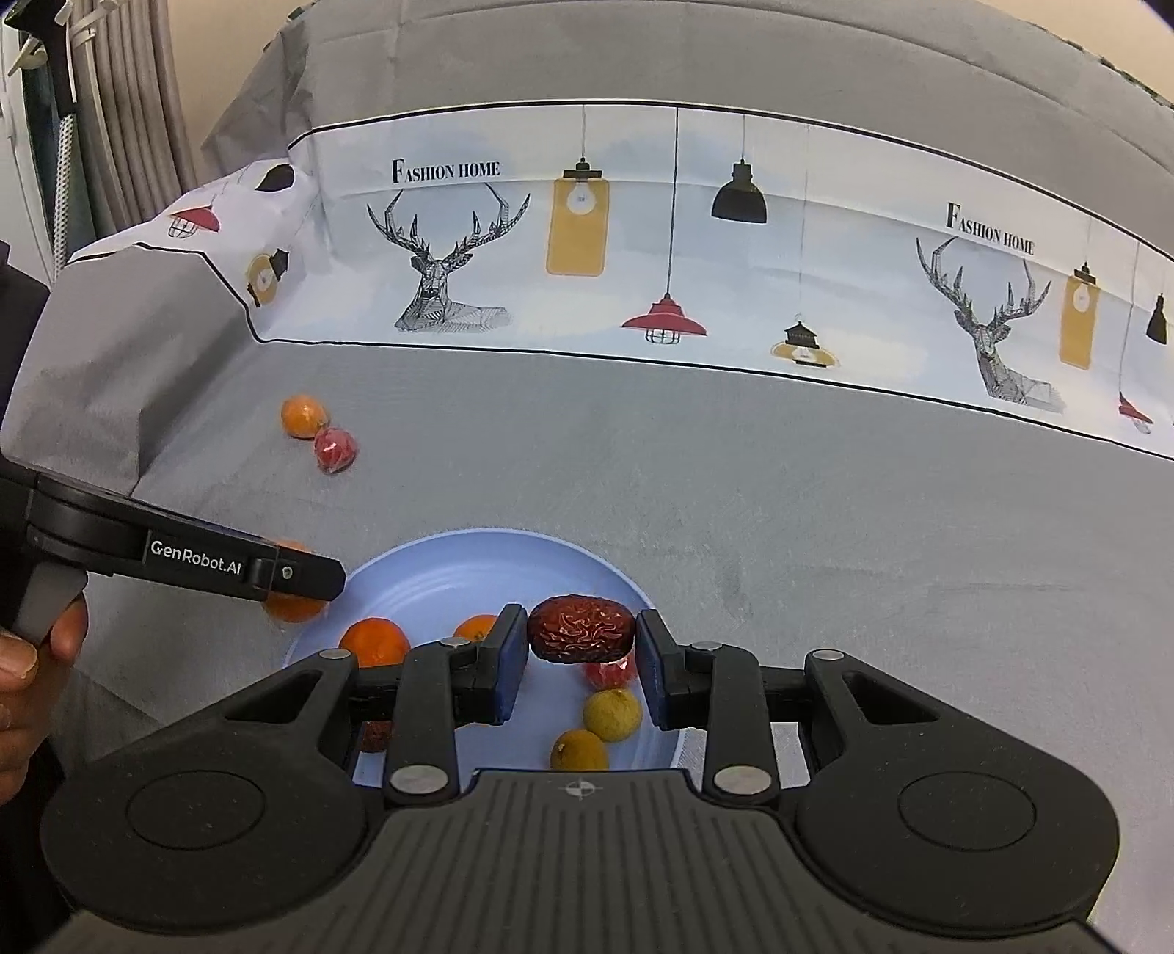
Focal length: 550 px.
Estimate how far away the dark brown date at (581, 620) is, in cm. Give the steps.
Physical size: about 1.8 cm
Edge pixels: (581, 595), (581, 663)
Size in the image = 663 - 595 = 68 px
Depth = focal length * physical size / size in the image = 550 * 1.8 / 68 = 14.6 cm
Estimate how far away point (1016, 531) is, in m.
0.321
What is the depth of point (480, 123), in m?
0.492
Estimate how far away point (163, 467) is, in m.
0.390
